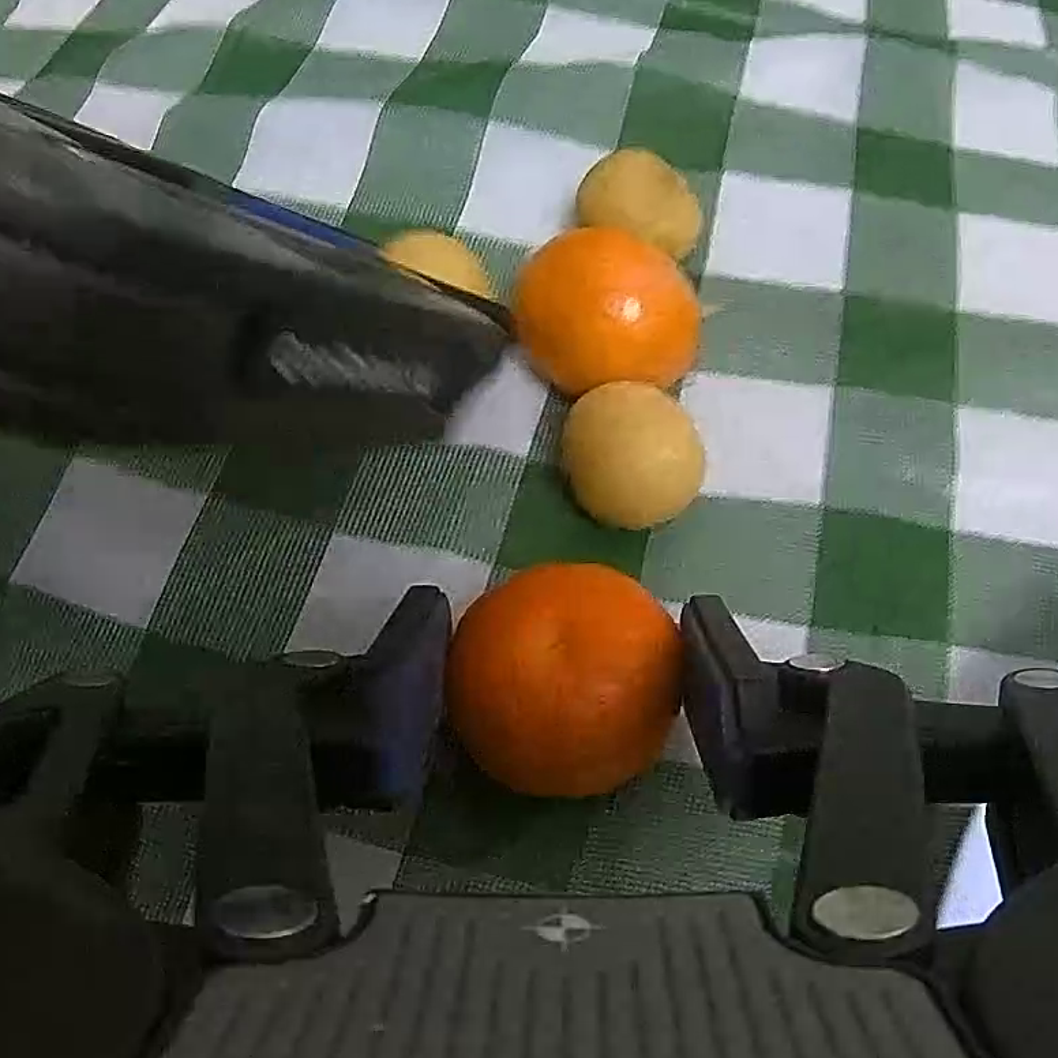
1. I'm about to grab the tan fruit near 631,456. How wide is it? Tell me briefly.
About 2.6 centimeters across.
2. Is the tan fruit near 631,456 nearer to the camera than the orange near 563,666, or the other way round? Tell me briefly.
The orange, by the look of it.
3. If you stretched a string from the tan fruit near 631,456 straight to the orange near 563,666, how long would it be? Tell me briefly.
Somewhere around 6.8 centimeters.
